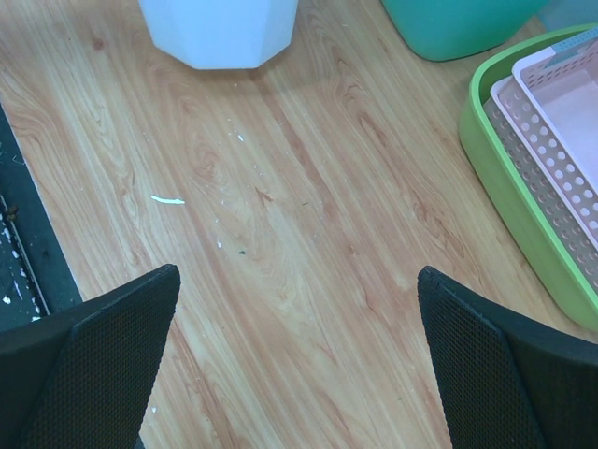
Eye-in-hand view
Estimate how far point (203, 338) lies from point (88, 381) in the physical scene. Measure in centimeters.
Looks like 31.2 cm.
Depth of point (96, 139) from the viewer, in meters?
It's roughly 0.433 m from the lens.
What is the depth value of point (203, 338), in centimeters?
Somewhere near 39.1 cm.
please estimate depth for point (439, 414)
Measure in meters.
Roughly 0.402 m from the viewpoint.
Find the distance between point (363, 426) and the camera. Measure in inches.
Approximately 15.3 in.
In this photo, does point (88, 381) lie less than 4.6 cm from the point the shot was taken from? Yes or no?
No.
